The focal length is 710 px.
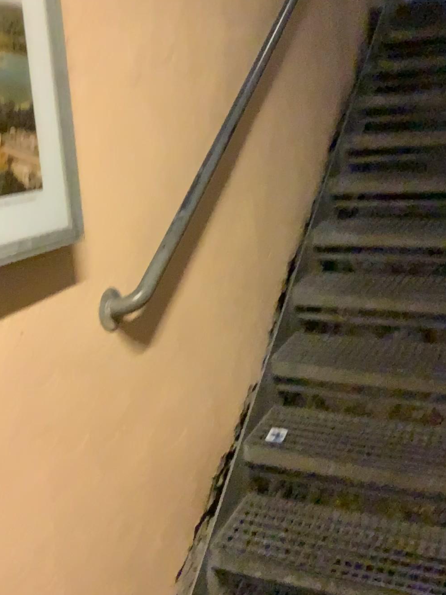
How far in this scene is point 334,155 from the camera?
317cm

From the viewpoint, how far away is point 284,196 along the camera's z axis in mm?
2647

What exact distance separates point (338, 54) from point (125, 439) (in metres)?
2.33

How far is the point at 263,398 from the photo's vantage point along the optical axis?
2.37 meters

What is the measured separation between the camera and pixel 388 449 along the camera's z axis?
2.16 metres

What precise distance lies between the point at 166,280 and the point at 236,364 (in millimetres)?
572

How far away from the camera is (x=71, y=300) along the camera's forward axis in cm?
151

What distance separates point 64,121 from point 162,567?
1223mm

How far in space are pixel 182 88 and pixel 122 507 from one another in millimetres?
1094

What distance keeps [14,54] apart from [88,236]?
17.6 inches

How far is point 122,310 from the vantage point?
166 cm

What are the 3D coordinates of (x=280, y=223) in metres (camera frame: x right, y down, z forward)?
(0.21, -0.27, 2.63)

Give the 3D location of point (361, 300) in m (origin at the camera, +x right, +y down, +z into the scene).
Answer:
(0.49, 0.01, 2.58)

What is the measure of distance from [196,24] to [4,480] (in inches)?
52.4

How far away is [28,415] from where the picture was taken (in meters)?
1.40

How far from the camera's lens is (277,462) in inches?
82.9

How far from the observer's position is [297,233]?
9.17 ft

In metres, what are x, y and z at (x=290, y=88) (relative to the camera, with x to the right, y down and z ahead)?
(0.26, -0.80, 2.69)
